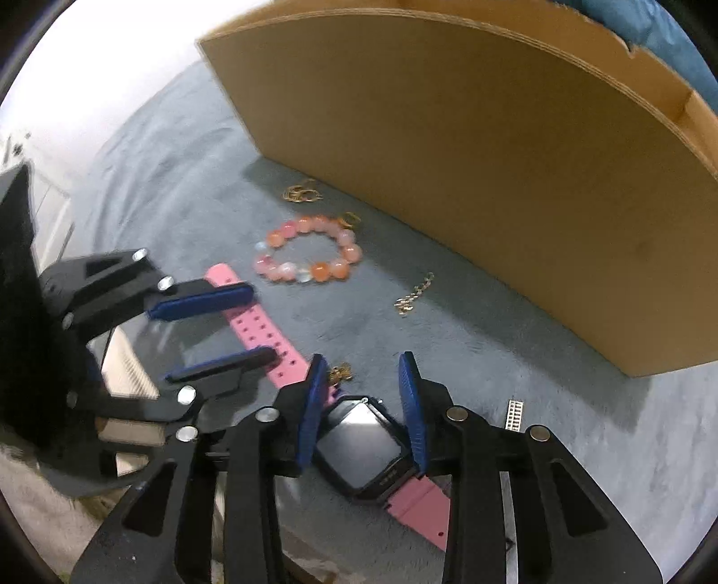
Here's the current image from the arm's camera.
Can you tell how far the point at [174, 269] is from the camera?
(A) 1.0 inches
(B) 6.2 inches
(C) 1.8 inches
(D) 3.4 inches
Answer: (B) 6.2 inches
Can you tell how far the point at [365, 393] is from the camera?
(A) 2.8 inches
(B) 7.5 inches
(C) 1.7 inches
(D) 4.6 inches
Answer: (D) 4.6 inches
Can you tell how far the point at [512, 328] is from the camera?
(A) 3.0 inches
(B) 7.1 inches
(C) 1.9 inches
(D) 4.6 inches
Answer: (D) 4.6 inches
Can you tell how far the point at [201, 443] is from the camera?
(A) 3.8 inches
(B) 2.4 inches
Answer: (B) 2.4 inches
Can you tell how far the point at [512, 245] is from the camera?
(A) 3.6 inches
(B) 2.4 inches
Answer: (A) 3.6 inches
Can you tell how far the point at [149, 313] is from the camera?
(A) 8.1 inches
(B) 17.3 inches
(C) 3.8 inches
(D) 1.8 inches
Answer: (C) 3.8 inches
